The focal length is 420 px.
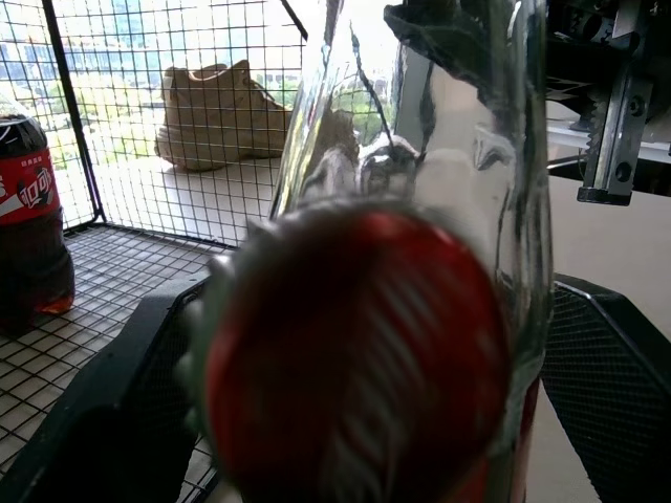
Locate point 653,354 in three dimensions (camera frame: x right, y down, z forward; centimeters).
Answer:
(4.7, 1.6, 6.1)

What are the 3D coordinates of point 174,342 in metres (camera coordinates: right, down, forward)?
(-0.026, 0.015, 0.067)

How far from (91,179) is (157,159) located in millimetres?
229

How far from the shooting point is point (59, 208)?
0.750ft

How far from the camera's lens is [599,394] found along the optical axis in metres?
0.067

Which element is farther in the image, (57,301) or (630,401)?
(57,301)

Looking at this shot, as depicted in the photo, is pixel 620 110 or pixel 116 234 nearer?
pixel 620 110

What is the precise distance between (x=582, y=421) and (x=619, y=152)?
9.4cm

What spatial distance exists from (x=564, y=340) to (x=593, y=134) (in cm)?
9.3

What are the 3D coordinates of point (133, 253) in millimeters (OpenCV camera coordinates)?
(-159, 2, 325)

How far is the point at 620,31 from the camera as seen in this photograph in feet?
0.423

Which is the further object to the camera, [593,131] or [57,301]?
[57,301]

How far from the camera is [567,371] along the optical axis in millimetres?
74

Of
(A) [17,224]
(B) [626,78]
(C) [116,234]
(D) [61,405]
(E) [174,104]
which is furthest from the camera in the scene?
(E) [174,104]

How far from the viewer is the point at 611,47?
0.426 ft

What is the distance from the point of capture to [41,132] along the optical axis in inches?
8.57

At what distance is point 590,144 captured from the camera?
5.37 inches

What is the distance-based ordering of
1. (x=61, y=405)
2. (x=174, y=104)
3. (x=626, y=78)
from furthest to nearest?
1. (x=174, y=104)
2. (x=626, y=78)
3. (x=61, y=405)

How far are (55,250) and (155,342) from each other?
209 mm

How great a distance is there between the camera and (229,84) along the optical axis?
52.7 cm

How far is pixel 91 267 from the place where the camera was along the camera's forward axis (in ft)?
0.992

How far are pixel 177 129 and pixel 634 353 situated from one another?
0.542m

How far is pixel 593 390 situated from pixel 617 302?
16 mm
